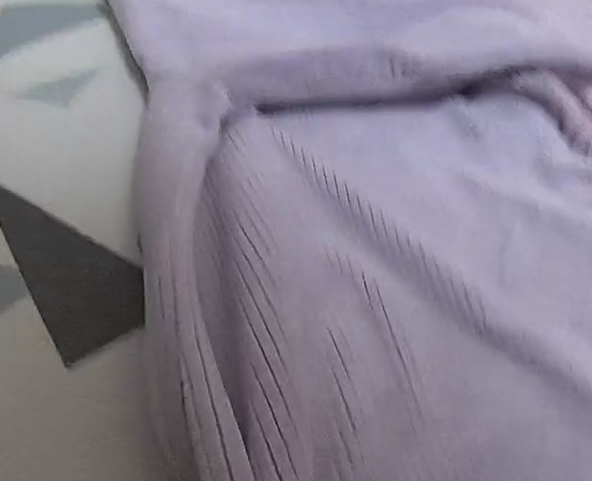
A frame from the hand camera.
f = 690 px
Seen from the camera, the spot at pixel x=381, y=23 lies at a depth of 379 millimetres.
The vector from the spot at pixel x=6, y=12 to the spot at pixel x=392, y=4 has a length of 278 millimetres.
The spot at pixel x=384, y=358 lies at roughly 201 millimetres from the camera.
